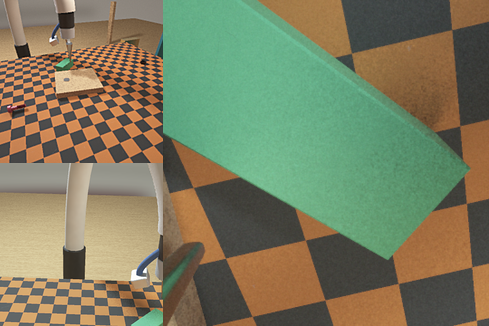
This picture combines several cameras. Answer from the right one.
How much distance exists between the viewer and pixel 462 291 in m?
0.166

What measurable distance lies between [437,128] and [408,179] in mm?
43

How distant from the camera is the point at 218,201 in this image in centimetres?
14.4

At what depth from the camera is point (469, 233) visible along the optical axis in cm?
15.3

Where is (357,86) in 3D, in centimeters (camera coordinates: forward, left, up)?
(8.9, -0.8, 2.0)

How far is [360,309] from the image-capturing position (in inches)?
6.67

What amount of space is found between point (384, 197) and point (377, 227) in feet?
0.034

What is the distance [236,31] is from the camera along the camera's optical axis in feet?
0.272

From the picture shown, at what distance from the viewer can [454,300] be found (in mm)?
169

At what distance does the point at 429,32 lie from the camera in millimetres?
118

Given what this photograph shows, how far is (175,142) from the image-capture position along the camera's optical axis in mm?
133

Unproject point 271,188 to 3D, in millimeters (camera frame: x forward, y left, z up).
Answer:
(100, 15, -7)

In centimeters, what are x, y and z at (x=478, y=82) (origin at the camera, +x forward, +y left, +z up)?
(12.6, -5.8, 3.0)

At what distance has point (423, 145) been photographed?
95 mm
